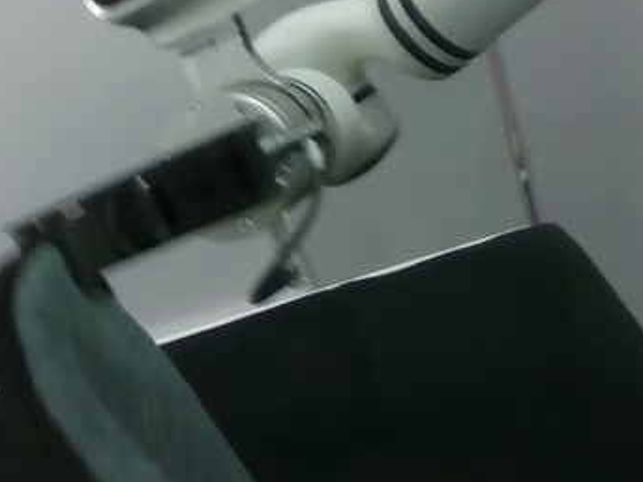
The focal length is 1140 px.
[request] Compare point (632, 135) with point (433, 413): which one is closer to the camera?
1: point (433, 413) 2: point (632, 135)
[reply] 1
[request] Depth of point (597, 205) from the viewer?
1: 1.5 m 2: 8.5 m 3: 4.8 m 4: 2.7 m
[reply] 1
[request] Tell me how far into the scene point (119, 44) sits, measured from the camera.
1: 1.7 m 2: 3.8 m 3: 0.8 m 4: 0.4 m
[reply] 3
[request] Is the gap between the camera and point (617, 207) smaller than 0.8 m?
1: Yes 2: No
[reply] 2
